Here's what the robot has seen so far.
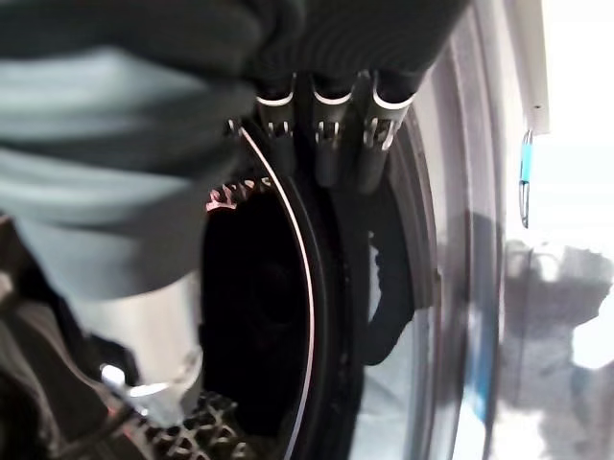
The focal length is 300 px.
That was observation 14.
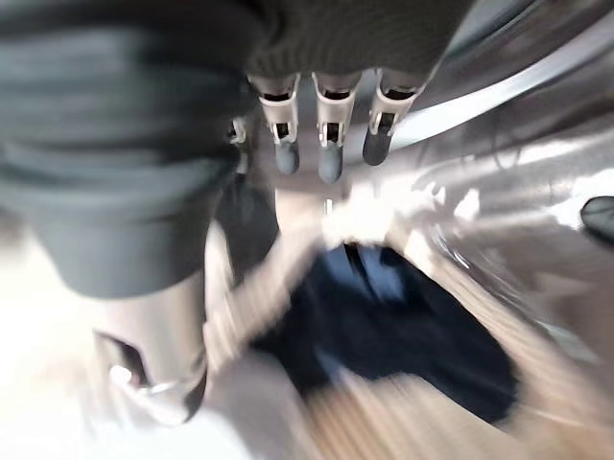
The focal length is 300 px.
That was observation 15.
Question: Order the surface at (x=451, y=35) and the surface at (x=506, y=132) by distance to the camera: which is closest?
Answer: The surface at (x=451, y=35)

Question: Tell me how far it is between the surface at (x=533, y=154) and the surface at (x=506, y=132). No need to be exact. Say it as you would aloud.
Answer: Four centimetres

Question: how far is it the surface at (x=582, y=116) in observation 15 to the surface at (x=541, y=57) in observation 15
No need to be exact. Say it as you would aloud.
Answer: Seven centimetres

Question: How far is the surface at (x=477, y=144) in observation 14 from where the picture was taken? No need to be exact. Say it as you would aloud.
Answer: Sixteen centimetres

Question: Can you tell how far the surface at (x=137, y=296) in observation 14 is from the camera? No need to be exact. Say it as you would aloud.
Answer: Eight centimetres

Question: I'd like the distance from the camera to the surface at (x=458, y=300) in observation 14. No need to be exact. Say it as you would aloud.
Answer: Eighteen centimetres

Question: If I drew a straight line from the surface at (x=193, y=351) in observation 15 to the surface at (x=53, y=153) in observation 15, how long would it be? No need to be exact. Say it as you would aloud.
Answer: Ten centimetres

